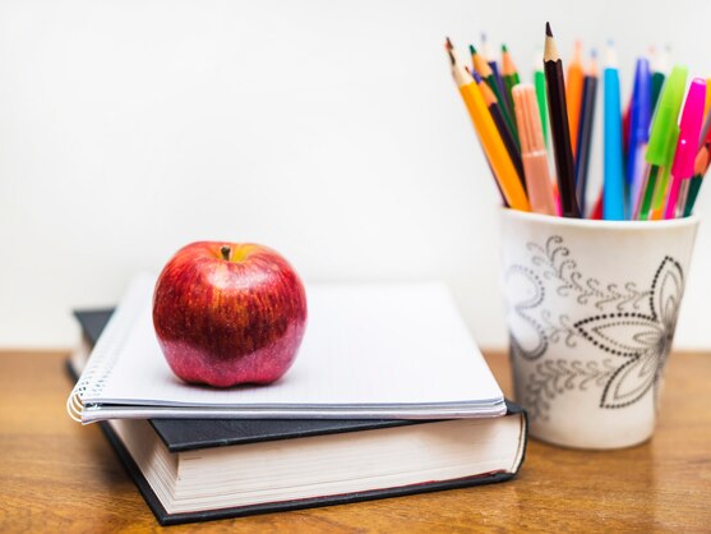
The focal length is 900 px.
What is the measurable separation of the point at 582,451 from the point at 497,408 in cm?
12

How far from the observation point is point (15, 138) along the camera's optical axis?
79 centimetres

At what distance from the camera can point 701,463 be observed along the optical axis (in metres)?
0.61

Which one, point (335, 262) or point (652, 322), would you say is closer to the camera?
point (652, 322)

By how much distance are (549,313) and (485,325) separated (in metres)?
0.23

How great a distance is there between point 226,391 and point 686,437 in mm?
339

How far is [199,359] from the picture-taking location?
558 millimetres

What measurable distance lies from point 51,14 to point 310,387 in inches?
16.6

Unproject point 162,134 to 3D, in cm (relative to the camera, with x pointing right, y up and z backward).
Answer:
(-17, 12, -79)

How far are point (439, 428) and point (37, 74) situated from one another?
0.48 m

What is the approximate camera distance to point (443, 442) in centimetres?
55

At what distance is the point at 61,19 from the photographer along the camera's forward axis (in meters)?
0.77

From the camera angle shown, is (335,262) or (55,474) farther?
(335,262)

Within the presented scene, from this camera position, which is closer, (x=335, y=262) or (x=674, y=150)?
(x=674, y=150)

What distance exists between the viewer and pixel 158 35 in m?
0.77

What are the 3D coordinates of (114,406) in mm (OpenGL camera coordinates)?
(-143, -83, -536)

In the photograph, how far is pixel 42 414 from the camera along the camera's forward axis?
2.23 feet

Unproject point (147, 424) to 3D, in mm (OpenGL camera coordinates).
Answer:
(-127, -96, -550)

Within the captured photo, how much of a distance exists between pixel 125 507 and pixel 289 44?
420mm

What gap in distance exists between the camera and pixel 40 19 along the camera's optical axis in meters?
0.77

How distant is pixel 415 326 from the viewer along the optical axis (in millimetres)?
694
